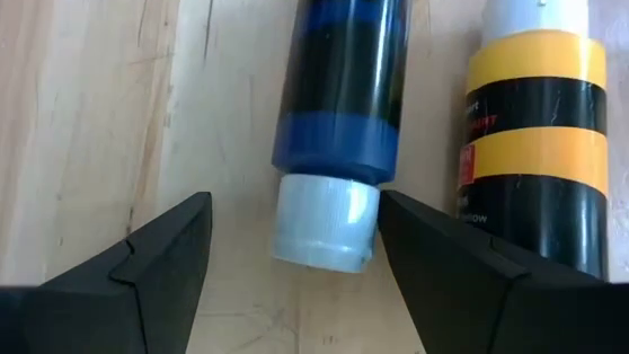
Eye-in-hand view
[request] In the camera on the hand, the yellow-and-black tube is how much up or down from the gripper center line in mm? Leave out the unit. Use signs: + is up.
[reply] 21
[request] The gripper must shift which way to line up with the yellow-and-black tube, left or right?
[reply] right
